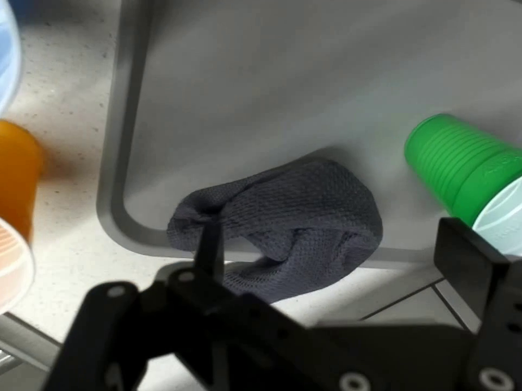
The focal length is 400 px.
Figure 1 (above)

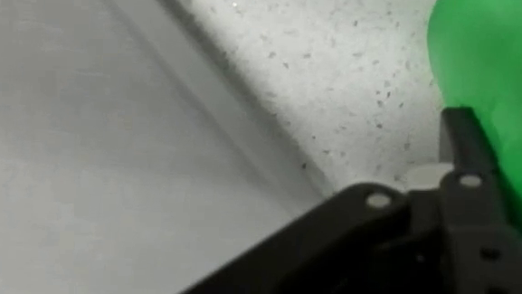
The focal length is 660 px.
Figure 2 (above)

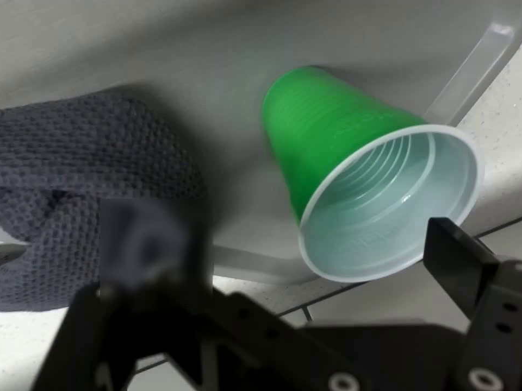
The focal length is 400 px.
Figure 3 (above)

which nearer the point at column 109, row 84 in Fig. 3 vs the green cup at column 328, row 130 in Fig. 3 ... The green cup at column 328, row 130 in Fig. 3.
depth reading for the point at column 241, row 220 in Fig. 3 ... 33 centimetres.
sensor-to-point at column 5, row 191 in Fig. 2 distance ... 27 centimetres.
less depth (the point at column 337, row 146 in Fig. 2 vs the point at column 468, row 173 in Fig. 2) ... The point at column 468, row 173 in Fig. 2.
